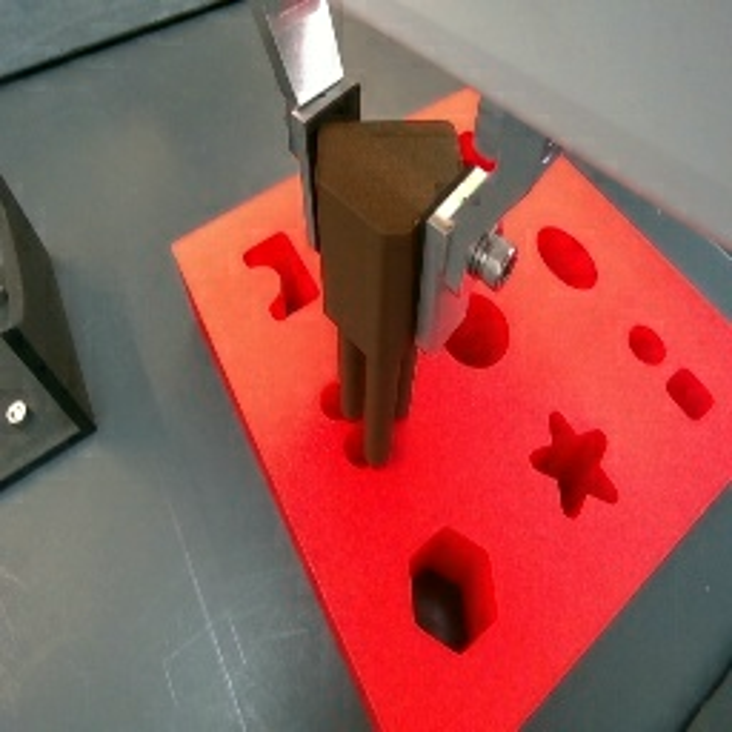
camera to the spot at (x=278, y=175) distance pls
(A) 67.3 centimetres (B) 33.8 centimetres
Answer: (B) 33.8 centimetres
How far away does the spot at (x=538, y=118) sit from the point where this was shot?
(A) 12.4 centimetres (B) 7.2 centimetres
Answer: (B) 7.2 centimetres
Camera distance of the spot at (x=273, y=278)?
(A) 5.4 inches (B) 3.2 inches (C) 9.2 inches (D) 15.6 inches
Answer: (C) 9.2 inches
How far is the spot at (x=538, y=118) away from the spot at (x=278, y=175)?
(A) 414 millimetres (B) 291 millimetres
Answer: (B) 291 millimetres
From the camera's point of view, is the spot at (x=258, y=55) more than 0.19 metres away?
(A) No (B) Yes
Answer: (B) Yes
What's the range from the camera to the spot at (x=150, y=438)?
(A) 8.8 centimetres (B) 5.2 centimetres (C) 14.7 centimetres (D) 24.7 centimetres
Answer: (D) 24.7 centimetres
